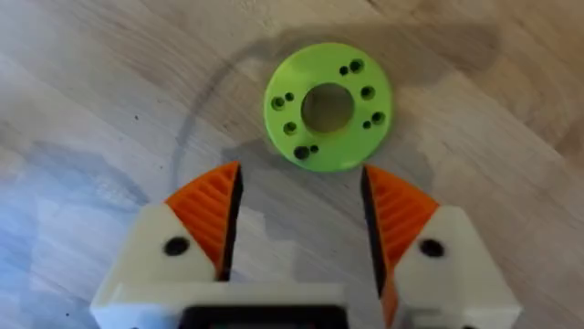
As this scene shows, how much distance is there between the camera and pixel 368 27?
228mm

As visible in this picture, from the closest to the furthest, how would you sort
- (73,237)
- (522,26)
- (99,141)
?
(522,26)
(99,141)
(73,237)

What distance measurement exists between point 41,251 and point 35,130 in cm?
10.6

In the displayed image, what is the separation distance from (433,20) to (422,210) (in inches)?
5.15

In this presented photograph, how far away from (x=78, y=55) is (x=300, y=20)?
6.27 inches

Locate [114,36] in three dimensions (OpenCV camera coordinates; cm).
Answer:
(-12.6, -8.6, 23.2)

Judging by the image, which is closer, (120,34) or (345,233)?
(120,34)

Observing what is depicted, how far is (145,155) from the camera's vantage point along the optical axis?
0.255 m

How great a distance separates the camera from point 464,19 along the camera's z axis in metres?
0.226

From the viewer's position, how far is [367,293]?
0.287 m

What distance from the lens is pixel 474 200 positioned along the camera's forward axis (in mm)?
260

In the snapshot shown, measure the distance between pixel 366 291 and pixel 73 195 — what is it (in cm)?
25.3

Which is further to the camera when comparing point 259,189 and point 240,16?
point 259,189

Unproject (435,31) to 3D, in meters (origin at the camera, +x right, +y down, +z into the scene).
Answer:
(0.096, -0.087, 0.228)

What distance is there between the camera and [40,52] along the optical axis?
236 mm

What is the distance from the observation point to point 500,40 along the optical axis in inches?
9.00

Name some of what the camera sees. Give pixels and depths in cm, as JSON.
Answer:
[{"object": "lime-green disc", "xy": [328, 108], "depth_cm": 23.9}]

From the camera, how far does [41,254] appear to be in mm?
282
